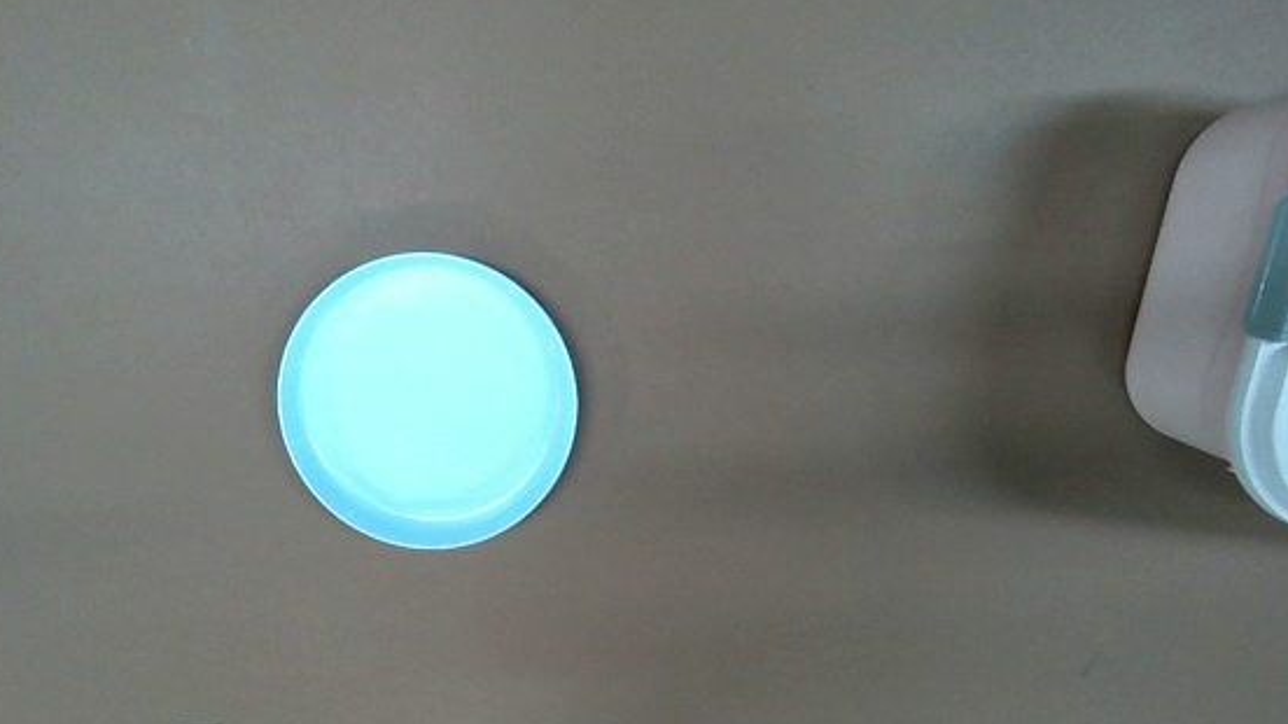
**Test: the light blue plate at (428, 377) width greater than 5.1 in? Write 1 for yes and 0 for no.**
1

